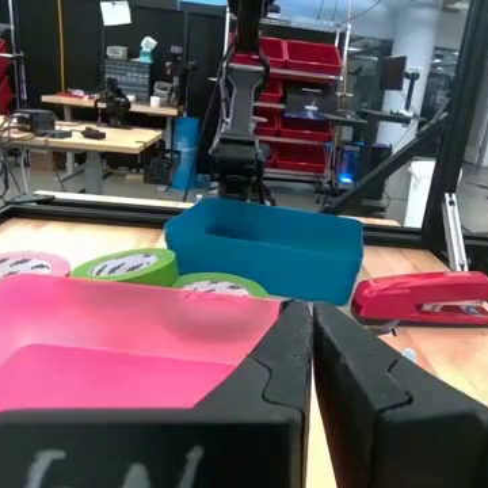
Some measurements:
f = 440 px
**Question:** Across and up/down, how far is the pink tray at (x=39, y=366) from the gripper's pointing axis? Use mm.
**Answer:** Left: 210 mm; down: 167 mm

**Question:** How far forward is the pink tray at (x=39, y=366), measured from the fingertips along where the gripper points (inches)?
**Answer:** 8.6 in

